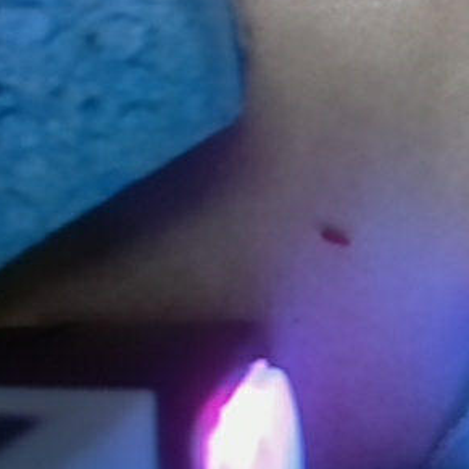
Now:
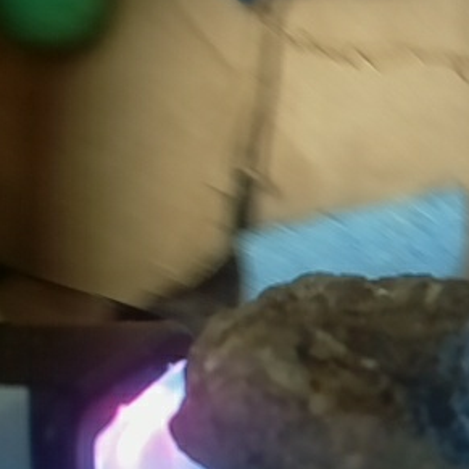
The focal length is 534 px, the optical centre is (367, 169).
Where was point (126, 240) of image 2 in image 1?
out of view
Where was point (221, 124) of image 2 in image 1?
out of view
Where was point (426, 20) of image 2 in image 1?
out of view
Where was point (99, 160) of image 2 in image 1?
out of view
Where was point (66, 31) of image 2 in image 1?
out of view
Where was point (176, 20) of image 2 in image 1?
out of view
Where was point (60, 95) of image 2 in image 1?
out of view
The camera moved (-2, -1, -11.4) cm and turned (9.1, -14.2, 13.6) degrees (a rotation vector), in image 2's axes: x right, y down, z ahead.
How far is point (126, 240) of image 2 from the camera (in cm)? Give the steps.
In image 1: out of view, so can't triangulate
Depth ≈ 18.1 cm
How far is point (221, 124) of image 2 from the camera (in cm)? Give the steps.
In image 1: out of view, so can't triangulate
Depth ≈ 17.8 cm
